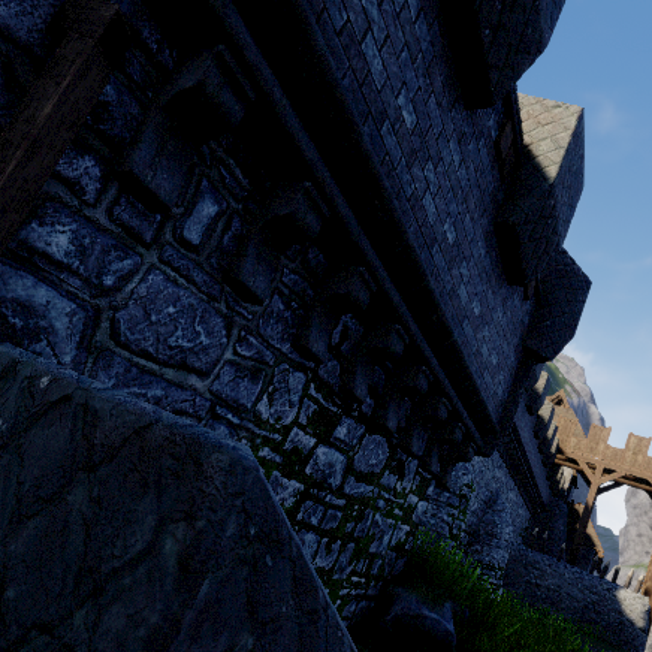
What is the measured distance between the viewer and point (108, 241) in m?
2.64

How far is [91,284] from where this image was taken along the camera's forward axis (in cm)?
259

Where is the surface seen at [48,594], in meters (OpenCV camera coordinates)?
(-0.64, 0.62, 0.98)

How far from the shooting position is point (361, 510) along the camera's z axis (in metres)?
5.84

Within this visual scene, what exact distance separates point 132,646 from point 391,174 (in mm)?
3824

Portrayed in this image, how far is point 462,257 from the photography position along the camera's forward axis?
5.69 m

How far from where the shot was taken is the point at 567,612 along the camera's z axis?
2656 cm

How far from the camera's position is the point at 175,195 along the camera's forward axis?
2.76 metres

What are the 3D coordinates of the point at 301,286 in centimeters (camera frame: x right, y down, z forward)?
(-23, -31, 413)

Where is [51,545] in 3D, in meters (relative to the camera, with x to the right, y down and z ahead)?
(-0.67, 0.53, 1.05)

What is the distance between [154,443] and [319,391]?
11.8ft

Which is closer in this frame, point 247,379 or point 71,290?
point 71,290

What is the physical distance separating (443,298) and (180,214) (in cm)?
329

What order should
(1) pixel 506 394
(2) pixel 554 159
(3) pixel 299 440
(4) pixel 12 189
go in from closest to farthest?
(4) pixel 12 189 → (3) pixel 299 440 → (2) pixel 554 159 → (1) pixel 506 394

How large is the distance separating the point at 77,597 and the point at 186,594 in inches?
11.3

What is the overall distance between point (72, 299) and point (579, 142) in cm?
660

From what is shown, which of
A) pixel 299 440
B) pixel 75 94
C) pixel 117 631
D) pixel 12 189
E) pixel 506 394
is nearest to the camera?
pixel 117 631

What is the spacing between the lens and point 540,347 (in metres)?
8.81

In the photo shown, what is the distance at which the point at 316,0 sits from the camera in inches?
120

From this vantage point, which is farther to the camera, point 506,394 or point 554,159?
point 506,394

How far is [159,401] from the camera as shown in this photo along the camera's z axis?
121 inches

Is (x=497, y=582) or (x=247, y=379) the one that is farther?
(x=497, y=582)

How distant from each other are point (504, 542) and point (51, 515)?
85.5 feet
